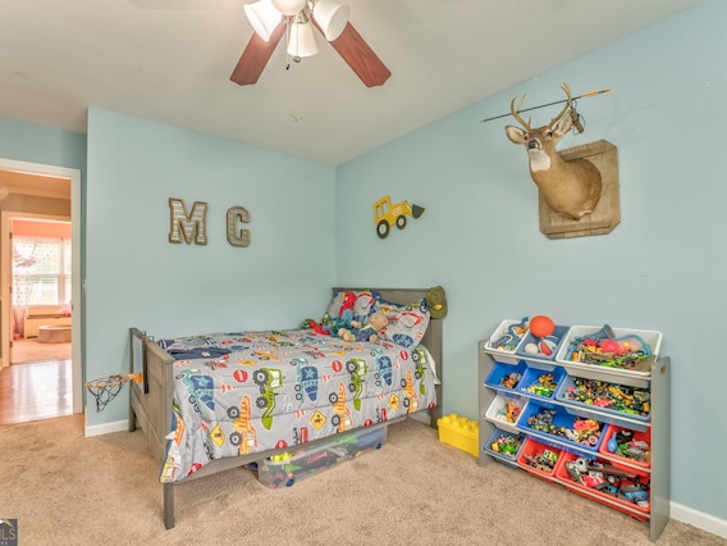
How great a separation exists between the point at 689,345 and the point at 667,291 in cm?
28

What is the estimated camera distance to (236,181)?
364 cm

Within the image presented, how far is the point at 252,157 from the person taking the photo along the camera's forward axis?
375 cm

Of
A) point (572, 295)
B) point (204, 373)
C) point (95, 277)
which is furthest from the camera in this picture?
point (95, 277)

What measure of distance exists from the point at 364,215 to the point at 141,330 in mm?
2321

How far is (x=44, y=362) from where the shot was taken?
5231 millimetres

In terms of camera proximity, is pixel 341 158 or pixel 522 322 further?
pixel 341 158

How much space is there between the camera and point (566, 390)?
7.14 feet

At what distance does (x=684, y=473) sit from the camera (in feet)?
6.49

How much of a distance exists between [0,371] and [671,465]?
22.1ft

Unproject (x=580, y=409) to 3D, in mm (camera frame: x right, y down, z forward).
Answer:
(1122, 708, 2033)

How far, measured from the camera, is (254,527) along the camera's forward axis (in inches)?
70.1

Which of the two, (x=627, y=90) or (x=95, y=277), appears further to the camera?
(x=95, y=277)

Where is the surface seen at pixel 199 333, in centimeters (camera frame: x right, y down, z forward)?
(-150, 55, 339)

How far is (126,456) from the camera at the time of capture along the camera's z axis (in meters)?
2.47

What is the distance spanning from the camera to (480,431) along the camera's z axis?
2445 millimetres

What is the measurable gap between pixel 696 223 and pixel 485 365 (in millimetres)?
1318

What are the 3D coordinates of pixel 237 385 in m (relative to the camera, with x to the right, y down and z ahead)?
(-0.69, 0.61, 2.04)

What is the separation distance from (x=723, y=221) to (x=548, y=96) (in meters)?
1.20

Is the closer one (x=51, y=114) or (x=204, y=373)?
(x=204, y=373)

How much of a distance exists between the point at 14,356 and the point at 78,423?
3.91 metres

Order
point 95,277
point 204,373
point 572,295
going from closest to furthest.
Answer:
point 204,373, point 572,295, point 95,277

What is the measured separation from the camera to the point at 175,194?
3.27 metres
